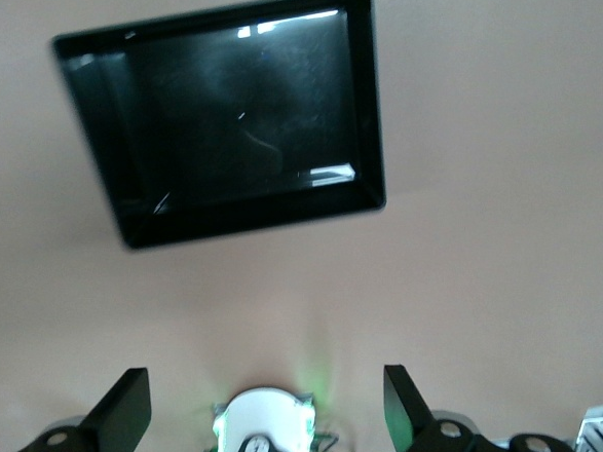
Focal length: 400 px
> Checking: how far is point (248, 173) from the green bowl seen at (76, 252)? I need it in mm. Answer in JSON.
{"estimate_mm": null}
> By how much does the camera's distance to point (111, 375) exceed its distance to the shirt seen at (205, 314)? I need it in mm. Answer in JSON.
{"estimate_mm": null}
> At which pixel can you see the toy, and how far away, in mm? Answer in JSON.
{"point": null, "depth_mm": null}
> distance camera point (335, 208)
I need it in mm. Answer in JSON.
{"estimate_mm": 511}
